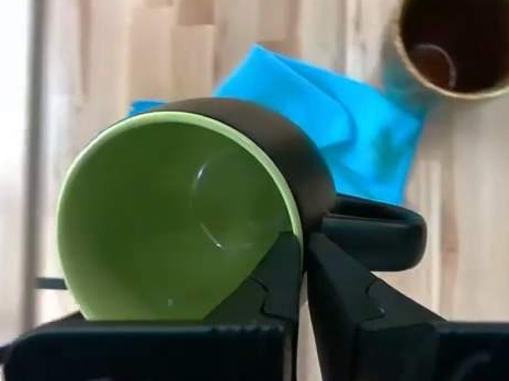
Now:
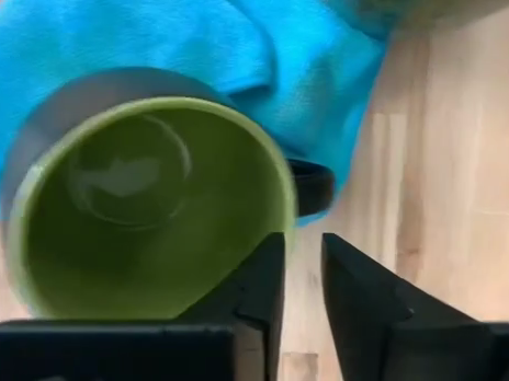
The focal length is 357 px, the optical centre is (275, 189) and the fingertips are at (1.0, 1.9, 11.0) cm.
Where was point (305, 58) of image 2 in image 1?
[374, 127]
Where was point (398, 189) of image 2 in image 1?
[438, 208]
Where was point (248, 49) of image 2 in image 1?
[339, 120]
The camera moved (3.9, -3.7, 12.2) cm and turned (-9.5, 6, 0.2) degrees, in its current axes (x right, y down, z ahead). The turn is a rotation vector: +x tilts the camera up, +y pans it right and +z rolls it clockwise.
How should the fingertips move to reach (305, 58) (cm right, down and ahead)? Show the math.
In image 1: (374, 127)
Lens distortion: small
Without the rotation = (374, 127) rotated by (9.5, -6, -0.2) degrees = (338, 66)
Shift in x = 338 - 305 = 33 px
Pixels from centre = 338 - 275 = 63 px
Depth = (focal length × move right - pixels from centre × move ahead) / shift = (357 × 3.9 - 63 × 12.2) / 33 = (1392.3 - 768.6) / 33 = 623.7 / 33 = 18.9 cm
Right of the camera = (x - centre x) × depth / focal length = (305 - 275) × 18.9 / 357 = 1.6 cm
Down from the camera = (y - centre y) × depth / focal length = (58 - 189) × 18.9 / 357 = -6.9 cm
Offset = (right, down, depth) - fingertips = (1.6, -6.9, 18.9) - (1.0, 1.9, 11.0) = (0.6, -8.8, 7.9) cm
Would the fingertips close on that exact spot? no
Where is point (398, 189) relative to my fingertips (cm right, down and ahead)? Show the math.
In image 1: (438, 208)
Lens distortion: small
Without the rotation = (438, 208) rotated by (9.5, -6, -0.2) degrees = (395, 149)
Shift in y = 149 - 189 = -40 px
Pixels from centre = 149 - 189 = -40 px
Depth = (focal length × move down - pixels from centre × move ahead) / shift = (357 × (-3.7) - (-40) × 12.2) / (-40) = (-1320.9 - (-488)) / (-40) = -832.9 / (-40) = 20.8 cm
Right of the camera = (x - centre x) × depth / focal length = (398 - 275) × 20.8 / 357 = 7.2 cm
Down from the camera = (y - centre y) × depth / focal length = (189 - 189) × 20.8 / 357 = 0.0 cm
Offset = (right, down, depth) - fingertips = (7.2, 0.0, 20.8) - (1.0, 1.9, 11.0) = (6.2, -1.9, 9.8) cm
Would the fingertips close on that exact spot? no
